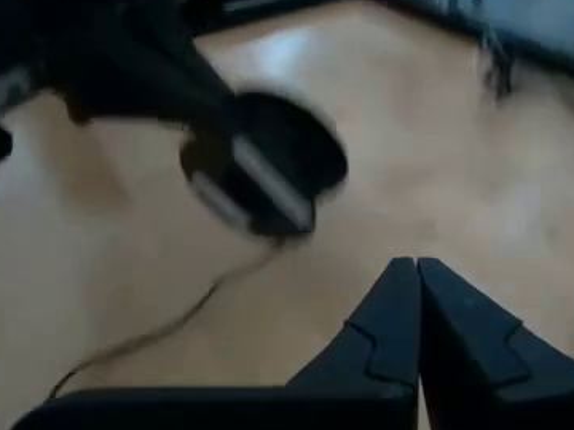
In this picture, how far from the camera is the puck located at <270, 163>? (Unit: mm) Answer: The puck located at <270, 163> sits about 217mm away.
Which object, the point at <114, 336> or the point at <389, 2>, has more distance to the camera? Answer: I think the point at <389, 2>.
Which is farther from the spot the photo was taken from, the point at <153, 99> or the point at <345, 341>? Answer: The point at <153, 99> is further away.
